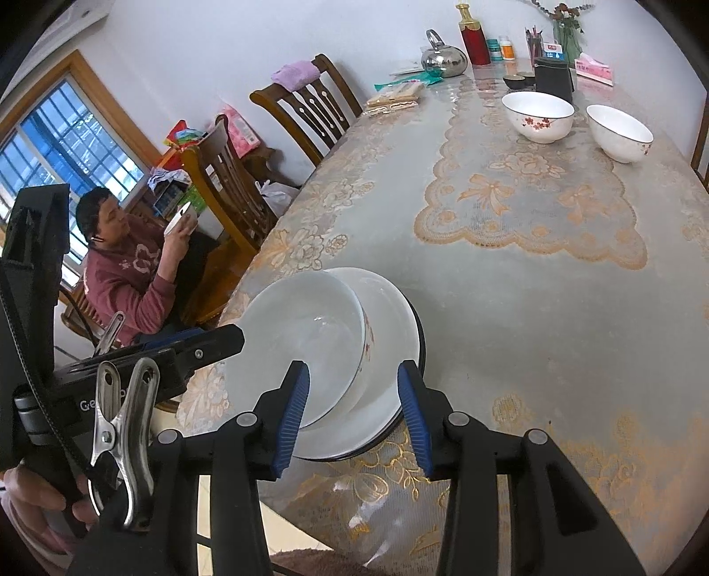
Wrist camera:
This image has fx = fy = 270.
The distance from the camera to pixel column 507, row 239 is 25.8 centimetres.
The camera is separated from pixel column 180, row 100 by 124.7 centimetres.
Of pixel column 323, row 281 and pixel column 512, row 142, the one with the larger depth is pixel column 512, row 142.
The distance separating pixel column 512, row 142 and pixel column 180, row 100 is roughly 208.6 centimetres.
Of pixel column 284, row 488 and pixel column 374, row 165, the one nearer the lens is pixel column 284, row 488.
